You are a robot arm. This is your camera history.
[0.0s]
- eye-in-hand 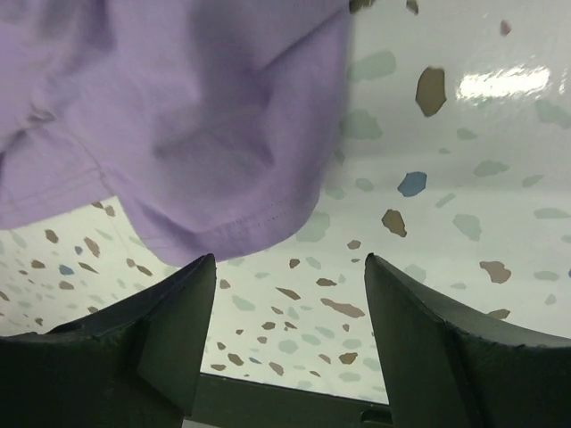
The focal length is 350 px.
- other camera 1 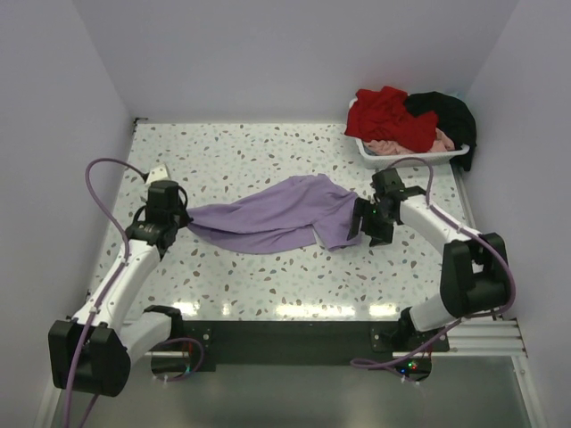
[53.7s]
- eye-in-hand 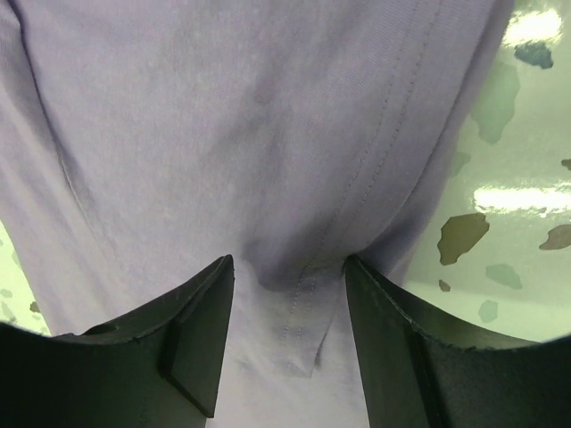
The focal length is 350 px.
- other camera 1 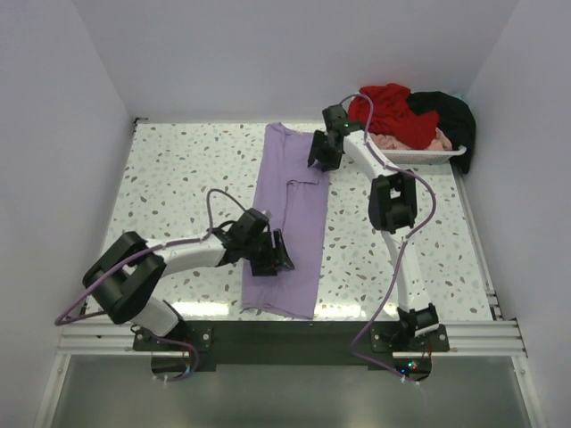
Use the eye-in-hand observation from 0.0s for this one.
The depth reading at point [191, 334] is 112mm.
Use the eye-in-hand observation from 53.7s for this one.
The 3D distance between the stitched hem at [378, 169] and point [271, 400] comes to 154mm.
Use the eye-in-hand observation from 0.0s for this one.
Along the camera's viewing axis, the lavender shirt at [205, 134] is 149mm out.
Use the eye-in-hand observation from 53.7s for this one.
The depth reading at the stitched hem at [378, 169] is 124mm.
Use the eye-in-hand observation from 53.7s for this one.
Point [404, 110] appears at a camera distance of 114mm.
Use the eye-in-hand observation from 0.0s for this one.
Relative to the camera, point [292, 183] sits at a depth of 164mm.
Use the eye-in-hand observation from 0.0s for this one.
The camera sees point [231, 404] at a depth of 382mm.
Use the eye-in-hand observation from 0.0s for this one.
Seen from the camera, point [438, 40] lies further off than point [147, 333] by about 56mm.
